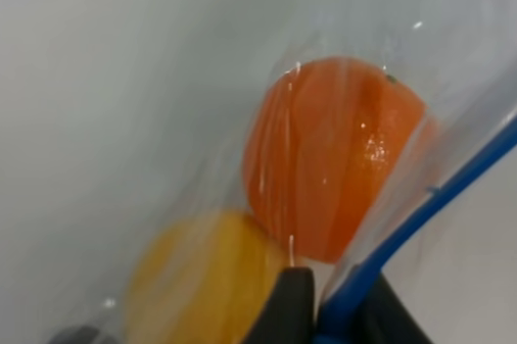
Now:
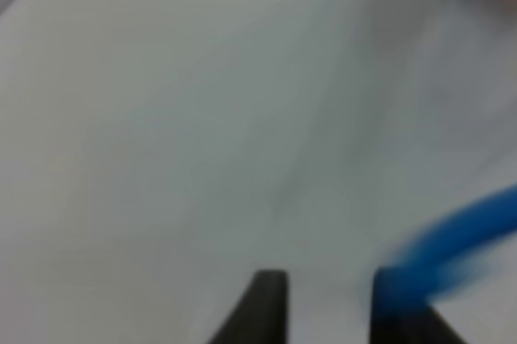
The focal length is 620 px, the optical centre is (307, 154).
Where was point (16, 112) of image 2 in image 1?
out of view
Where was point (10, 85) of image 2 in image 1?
out of view
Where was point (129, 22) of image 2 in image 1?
out of view
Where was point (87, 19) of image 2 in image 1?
out of view
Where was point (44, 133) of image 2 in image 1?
out of view
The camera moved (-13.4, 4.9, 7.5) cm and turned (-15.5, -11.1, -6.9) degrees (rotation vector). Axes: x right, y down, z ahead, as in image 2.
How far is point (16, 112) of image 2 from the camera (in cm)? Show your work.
Same point in image 1: out of view, so can't triangulate
Depth by eye: about 31.5 cm
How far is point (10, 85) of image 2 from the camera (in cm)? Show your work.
Same point in image 1: out of view, so can't triangulate
Depth by eye: about 32.1 cm
